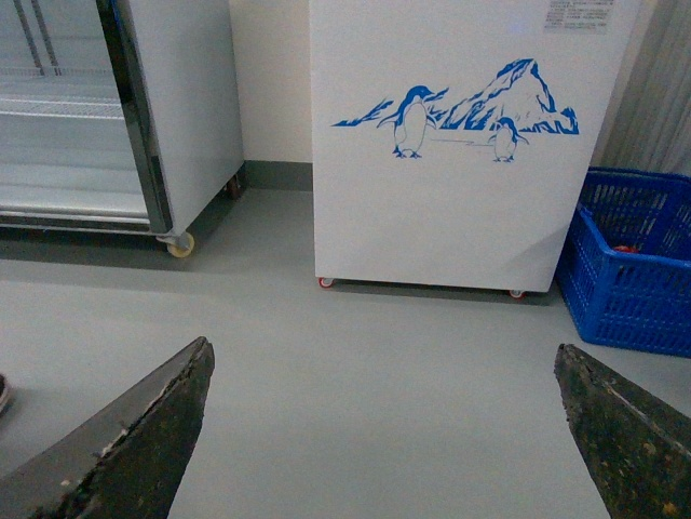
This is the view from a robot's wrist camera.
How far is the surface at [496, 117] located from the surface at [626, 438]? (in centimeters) 72.6 cm
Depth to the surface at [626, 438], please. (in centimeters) 7.7 cm
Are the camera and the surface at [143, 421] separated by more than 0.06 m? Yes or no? Yes
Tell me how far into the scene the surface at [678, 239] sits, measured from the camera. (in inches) 36.2 in
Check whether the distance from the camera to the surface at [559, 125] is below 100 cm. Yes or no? Yes
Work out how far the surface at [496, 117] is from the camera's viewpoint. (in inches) 28.2 in
